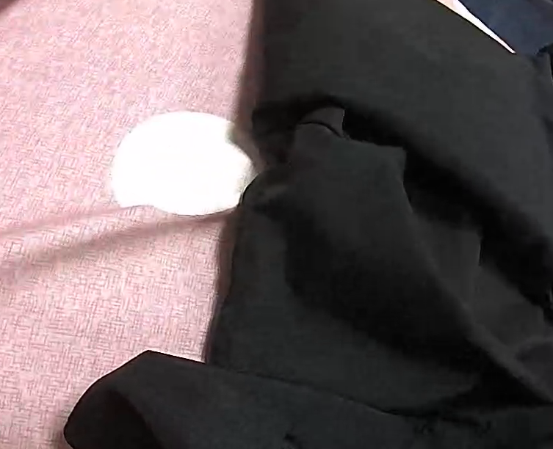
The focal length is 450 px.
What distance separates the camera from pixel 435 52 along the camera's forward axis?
0.264 m

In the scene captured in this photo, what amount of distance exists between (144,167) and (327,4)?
0.145m

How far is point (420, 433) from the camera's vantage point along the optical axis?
0.632ft

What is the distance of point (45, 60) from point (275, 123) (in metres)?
0.126

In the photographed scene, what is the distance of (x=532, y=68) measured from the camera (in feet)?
1.171

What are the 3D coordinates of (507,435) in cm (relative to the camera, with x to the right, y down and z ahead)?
(12.9, 10.6, 20.3)

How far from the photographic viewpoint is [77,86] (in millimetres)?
208

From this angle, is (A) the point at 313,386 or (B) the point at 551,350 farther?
(B) the point at 551,350

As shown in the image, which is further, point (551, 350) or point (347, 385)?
point (551, 350)

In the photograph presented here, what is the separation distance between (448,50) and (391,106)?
0.094 meters

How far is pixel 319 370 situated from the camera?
0.610 ft

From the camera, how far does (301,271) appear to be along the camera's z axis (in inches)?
7.74

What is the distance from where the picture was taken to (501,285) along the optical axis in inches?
10.95

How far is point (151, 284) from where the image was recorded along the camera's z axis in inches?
7.52

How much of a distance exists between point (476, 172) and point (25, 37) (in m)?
0.258

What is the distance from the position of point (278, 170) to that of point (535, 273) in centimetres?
20.0

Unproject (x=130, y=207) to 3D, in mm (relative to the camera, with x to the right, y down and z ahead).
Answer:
(-65, -10, 198)

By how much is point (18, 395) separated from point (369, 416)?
150mm

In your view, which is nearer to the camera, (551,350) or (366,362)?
(366,362)

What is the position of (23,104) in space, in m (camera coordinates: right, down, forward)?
(-0.120, -0.066, 0.193)

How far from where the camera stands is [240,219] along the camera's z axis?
0.205m
